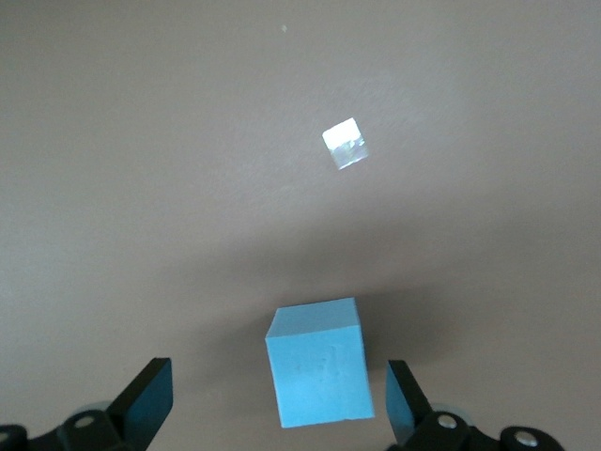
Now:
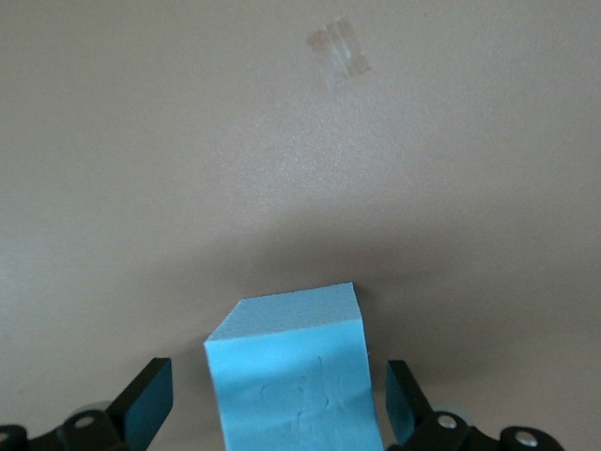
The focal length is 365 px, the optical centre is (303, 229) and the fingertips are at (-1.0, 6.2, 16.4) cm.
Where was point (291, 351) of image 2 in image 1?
[315, 344]
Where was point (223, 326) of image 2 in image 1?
[272, 327]
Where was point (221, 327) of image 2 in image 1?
[271, 327]
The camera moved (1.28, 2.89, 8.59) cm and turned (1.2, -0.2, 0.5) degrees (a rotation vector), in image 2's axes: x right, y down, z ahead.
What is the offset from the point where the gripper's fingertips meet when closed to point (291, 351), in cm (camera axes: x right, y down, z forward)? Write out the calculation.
Match in image 1: (315, 344)
Lens distortion: small
With the camera's turn undone = (315, 344) rotated by (-1.2, 0.2, -0.5) degrees = (317, 352)
Disparity in x = 317 - 291 = 26 px
Pixels from centre = 317 - 303 = 14 px
Depth = (focal length × move right - pixels from centre × move ahead) / disparity = (365 × 1.28 - 14 × 8.59) / 26 = (467.2 - 120.26) / 26 = 346.94 / 26 = 13.3 cm
Right of the camera = (x - centre x) × depth / focal length = (291 - 303) × 13.3 / 365 = -0.4 cm
Down from the camera = (y - centre y) × depth / focal length = (351 - 229) × 13.3 / 365 = 4.4 cm
Offset = (right, down, depth) - fingertips = (-0.4, 4.4, 13.3) - (-1.0, 6.2, 16.4) = (0.6, -1.8, -3.1) cm
Between the fingers? no
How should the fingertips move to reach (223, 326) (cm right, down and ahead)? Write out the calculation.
Match in image 1: (272, 327)
Lens distortion: small
With the camera's turn undone = (272, 327) rotated by (-1.2, 0.2, -0.5) degrees = (274, 335)
Disparity in x = 274 - 223 = 51 px
Pixels from centre = 274 - 303 = -29 px
Depth = (focal length × move right - pixels from centre × move ahead) / disparity = (365 × 1.28 - (-29) × 8.59) / 51 = (467.2 - (-249.11)) / 51 = 716.31 / 51 = 14.0 cm
Right of the camera = (x - centre x) × depth / focal length = (223 - 303) × 14.0 / 365 = -3.1 cm
Down from the camera = (y - centre y) × depth / focal length = (326 - 229) × 14.0 / 365 = 3.7 cm
Offset = (right, down, depth) - fingertips = (-3.1, 3.7, 14.0) - (-1.0, 6.2, 16.4) = (-2.1, -2.5, -2.4) cm
Between the fingers? no
